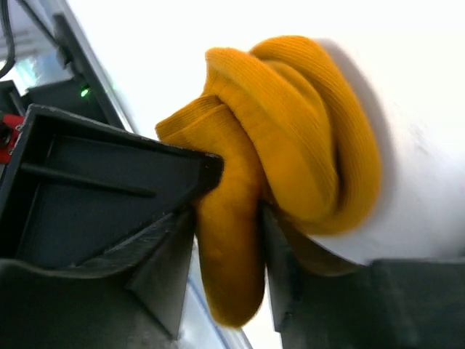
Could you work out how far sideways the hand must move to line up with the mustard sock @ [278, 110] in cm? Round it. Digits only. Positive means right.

2

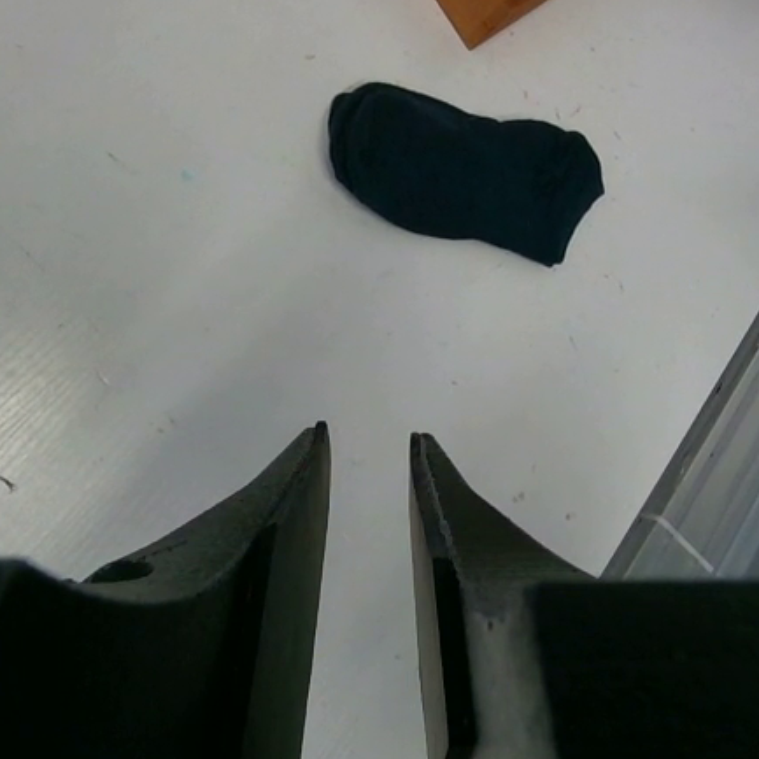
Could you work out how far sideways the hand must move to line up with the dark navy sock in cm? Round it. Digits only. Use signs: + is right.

3

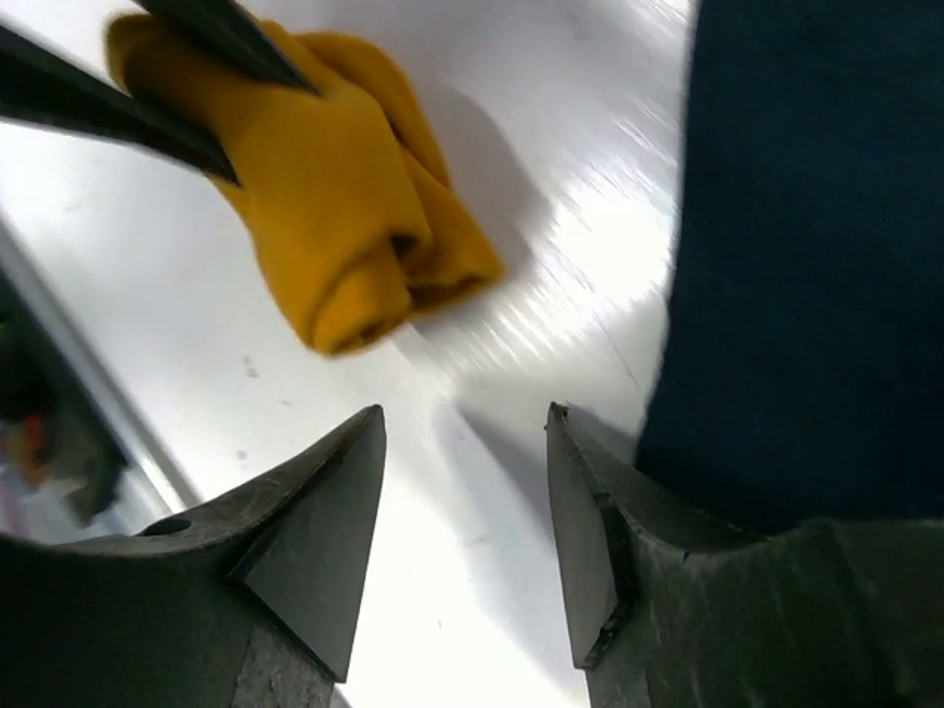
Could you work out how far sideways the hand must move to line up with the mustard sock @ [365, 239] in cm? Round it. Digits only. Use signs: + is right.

-2

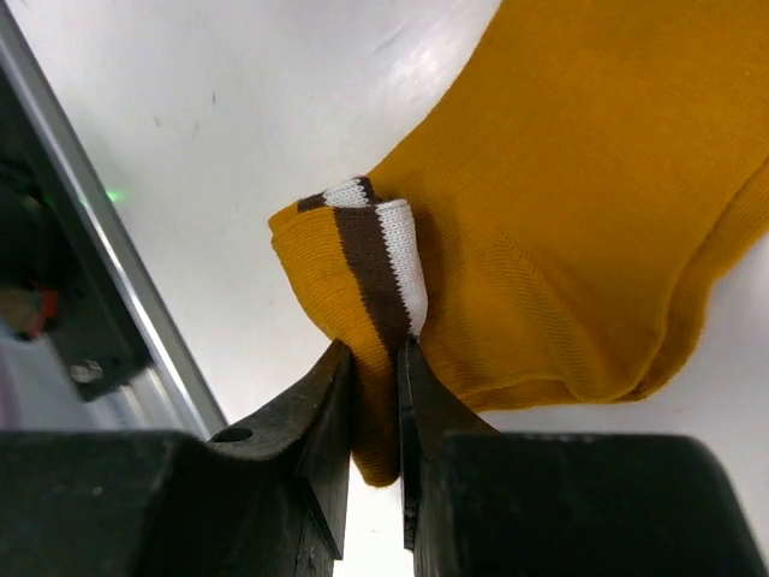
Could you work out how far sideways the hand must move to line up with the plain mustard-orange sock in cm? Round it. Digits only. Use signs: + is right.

5

